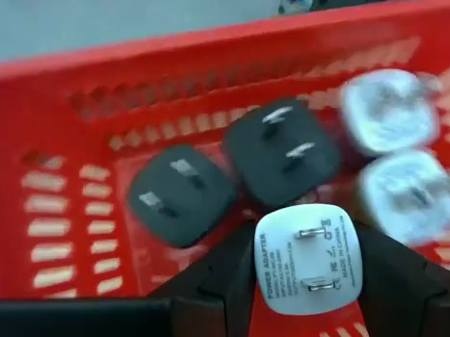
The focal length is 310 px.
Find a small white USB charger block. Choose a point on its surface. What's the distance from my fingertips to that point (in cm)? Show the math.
Where the fingertips would meet: at (301, 230), depth: about 11.0 cm
Small white USB charger block: at (408, 191), depth: about 9.9 cm
Ahead = object depth - fingertip depth = 9.9 - 11.0 = -1.1 cm
Right of the fingertips: about 3.3 cm
Down from the fingertips: about -1.4 cm
Total distance = sqrt(ahead^2 + right^2 + down^2) = sqrt((-1.1)^2 + 3.3^2 + (-1.4)^2) = 3.7 cm
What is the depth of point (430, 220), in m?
0.098
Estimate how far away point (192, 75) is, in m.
0.104
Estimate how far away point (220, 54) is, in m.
0.098
